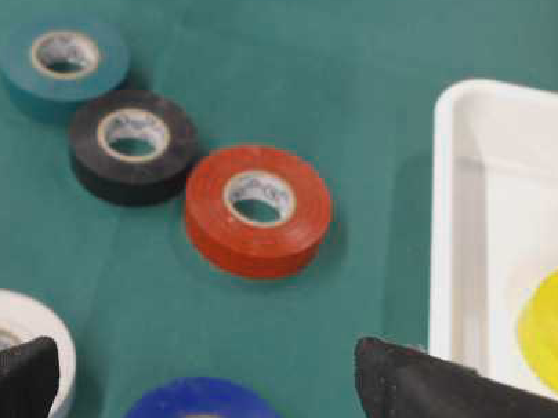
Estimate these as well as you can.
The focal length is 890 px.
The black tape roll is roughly 6.3 centimetres across.
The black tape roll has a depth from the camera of 43.7 centimetres.
